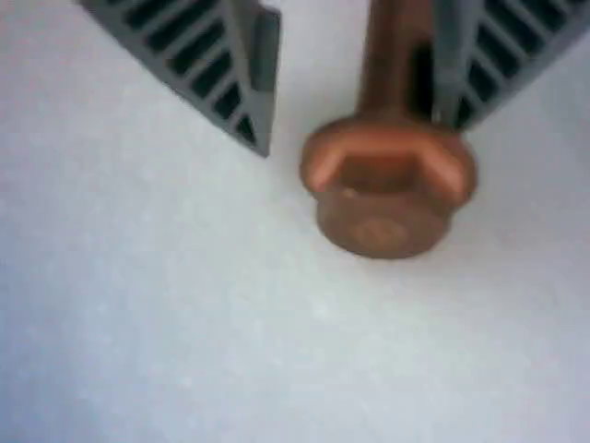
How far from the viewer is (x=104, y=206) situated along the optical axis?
127 millimetres

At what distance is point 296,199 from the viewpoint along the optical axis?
0.128m

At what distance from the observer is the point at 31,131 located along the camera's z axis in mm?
115

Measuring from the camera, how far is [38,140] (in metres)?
0.116

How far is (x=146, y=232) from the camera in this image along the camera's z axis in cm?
13.2

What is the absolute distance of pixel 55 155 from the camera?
0.119m

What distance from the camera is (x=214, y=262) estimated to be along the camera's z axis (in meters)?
0.139

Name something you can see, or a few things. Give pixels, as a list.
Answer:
- copper bolt [387,185]

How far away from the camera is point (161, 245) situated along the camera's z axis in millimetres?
135
